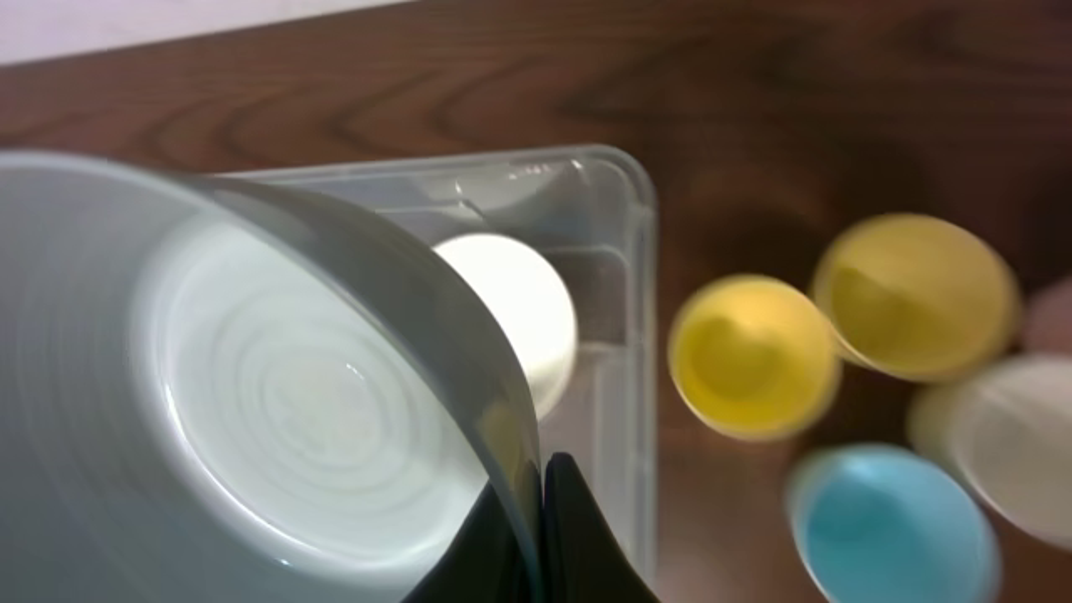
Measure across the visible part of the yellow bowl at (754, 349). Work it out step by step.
True span ≈ 8.1 cm
Edge pixels: (715, 282), (791, 433)
Span in pixels = sqrt((791 - 715)^2 + (433 - 282)^2) = 169 px
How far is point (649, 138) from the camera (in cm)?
37.9
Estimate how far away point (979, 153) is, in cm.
32.7
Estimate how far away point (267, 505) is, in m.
0.137
